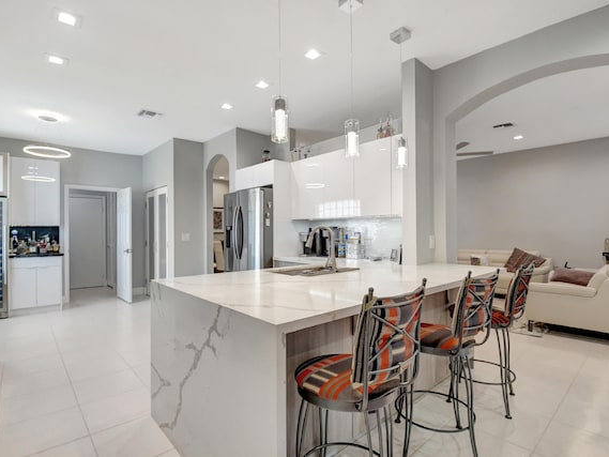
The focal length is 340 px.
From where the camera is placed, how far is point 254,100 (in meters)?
4.04

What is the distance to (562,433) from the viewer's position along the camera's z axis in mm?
2071

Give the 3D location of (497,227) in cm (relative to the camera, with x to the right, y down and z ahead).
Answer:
(426, -2, 758)

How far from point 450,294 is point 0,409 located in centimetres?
343

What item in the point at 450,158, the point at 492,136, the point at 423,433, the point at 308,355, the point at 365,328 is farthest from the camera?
the point at 492,136

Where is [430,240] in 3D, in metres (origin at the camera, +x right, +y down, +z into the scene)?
(1.19, 0.11, 3.23)

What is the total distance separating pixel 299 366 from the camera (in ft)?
5.02

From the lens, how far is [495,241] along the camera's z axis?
7.63 meters

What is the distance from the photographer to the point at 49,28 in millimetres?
2583

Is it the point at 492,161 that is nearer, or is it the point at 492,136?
the point at 492,136

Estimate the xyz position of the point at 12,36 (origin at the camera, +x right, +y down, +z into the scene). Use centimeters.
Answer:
(-229, -150, 268)

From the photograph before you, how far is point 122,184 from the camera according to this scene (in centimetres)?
659

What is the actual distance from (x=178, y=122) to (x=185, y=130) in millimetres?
368

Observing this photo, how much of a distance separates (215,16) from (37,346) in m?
3.86

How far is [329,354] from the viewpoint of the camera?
1.72 metres

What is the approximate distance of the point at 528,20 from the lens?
2.52 meters

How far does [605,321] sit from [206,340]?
4.21m

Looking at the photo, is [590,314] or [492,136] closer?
[590,314]

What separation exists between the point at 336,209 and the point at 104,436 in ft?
9.54

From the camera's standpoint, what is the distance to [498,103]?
172 inches

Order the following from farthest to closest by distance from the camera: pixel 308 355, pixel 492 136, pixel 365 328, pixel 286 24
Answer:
1. pixel 492 136
2. pixel 286 24
3. pixel 308 355
4. pixel 365 328

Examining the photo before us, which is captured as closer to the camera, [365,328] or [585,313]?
[365,328]

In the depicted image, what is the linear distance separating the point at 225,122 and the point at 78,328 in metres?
3.37
